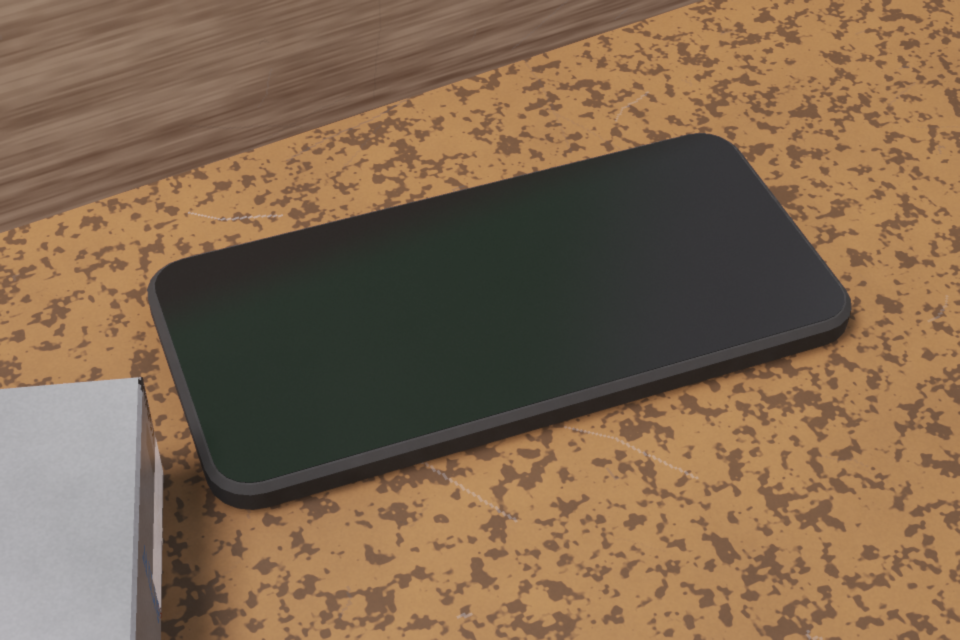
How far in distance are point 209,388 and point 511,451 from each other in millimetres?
67

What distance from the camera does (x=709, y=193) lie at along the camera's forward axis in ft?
1.277

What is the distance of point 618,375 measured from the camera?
347 mm

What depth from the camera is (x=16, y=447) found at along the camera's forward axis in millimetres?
300

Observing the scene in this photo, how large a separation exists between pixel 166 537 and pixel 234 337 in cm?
5.1

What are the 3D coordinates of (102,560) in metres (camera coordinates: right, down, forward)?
(-0.068, 0.043, 0.282)

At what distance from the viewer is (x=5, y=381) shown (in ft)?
1.163

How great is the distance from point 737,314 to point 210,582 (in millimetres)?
133

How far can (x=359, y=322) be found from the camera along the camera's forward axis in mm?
357

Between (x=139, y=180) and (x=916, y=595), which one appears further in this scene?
(x=139, y=180)

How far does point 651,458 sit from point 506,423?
0.033 metres

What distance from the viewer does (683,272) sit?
370 millimetres

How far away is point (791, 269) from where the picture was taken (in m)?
0.371

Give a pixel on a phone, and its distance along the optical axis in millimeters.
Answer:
(483, 315), 359 millimeters

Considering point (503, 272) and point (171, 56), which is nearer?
point (503, 272)

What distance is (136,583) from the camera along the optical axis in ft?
0.917

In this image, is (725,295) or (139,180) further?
(139,180)

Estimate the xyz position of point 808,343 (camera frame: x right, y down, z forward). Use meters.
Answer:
(0.075, 0.005, 0.360)
